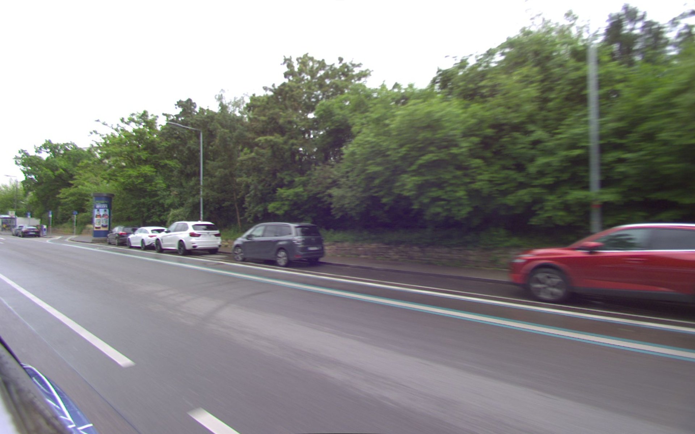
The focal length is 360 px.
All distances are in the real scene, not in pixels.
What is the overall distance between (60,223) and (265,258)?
63202mm

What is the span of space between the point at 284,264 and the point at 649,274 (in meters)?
10.4

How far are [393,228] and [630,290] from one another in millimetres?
11572

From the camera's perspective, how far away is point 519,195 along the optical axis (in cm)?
1120

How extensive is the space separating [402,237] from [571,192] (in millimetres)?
6191

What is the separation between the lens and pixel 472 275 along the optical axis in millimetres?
10422

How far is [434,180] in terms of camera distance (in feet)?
39.3

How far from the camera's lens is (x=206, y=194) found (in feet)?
79.9

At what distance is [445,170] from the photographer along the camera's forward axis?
11090 millimetres

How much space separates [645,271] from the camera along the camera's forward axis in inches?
250

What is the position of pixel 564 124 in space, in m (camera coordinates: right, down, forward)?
(6.46, -2.56, 10.47)

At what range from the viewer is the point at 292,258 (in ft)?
43.3

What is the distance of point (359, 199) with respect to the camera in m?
15.2

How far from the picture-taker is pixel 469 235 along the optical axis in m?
12.4

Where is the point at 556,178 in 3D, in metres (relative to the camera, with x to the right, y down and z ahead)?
(6.28, -1.06, 10.60)

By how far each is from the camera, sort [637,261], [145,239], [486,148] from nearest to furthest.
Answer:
[637,261] → [486,148] → [145,239]

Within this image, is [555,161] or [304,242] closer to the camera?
[555,161]

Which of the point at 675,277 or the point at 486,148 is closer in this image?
the point at 675,277

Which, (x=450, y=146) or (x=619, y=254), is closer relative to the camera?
(x=619, y=254)

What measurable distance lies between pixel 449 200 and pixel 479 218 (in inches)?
157

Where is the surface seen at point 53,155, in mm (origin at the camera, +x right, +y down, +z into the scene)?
(-51518, -10444, 64336)

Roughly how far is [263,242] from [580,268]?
10564 millimetres

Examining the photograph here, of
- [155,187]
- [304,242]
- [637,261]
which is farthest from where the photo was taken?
[155,187]
